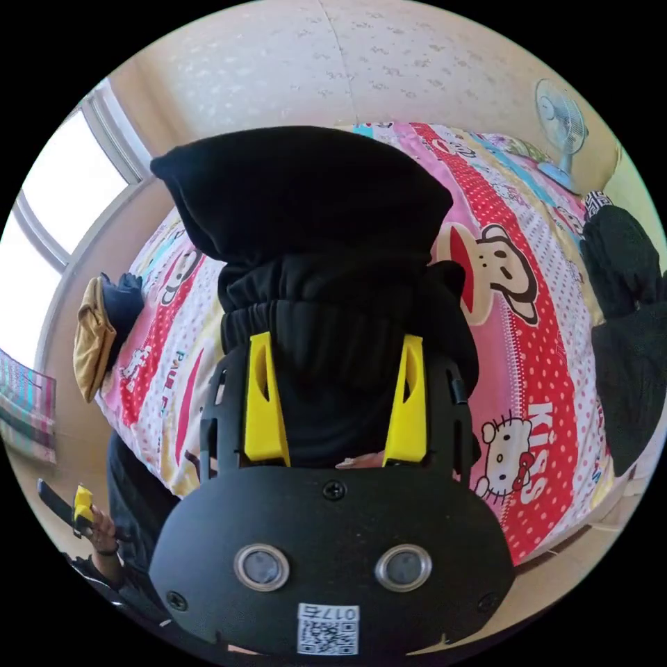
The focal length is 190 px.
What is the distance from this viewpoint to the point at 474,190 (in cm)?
30.4

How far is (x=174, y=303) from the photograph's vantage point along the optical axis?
31.3 cm

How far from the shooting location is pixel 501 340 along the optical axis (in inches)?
6.92

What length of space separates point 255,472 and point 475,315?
0.26 metres

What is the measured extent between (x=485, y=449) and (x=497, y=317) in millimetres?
154

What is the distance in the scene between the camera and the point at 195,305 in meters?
0.29

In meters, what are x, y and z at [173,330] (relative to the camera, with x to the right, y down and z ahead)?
(-0.292, -0.017, 0.281)

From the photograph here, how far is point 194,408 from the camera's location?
204 mm

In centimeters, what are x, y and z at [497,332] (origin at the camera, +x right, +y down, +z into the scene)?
(19.4, -0.9, 18.2)

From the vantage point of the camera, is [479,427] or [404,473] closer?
[404,473]

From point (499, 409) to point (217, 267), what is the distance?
1.582ft

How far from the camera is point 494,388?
0.528 ft

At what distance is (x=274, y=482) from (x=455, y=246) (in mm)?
350

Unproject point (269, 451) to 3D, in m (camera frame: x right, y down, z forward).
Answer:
(-0.023, 0.039, 0.060)

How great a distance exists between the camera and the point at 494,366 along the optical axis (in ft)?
0.56

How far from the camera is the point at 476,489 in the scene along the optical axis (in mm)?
122

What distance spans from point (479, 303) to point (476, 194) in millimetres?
334

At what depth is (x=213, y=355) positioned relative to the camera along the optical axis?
232 millimetres

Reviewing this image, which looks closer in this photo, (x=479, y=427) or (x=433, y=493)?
(x=433, y=493)

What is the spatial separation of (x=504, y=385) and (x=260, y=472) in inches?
9.09
